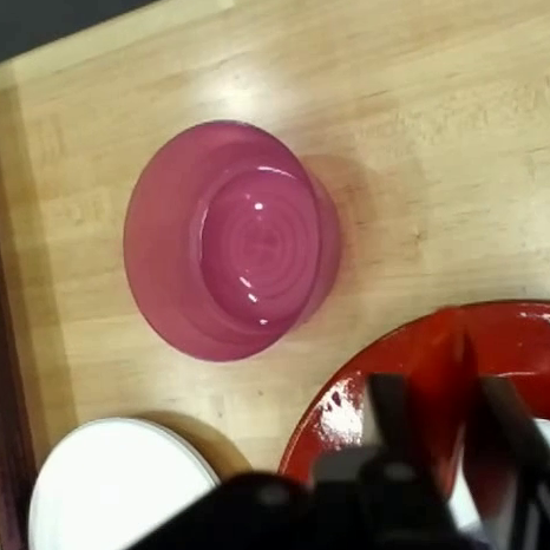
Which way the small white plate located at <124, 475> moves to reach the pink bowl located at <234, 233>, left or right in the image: right.
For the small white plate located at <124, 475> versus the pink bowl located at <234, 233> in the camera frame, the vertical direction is down.
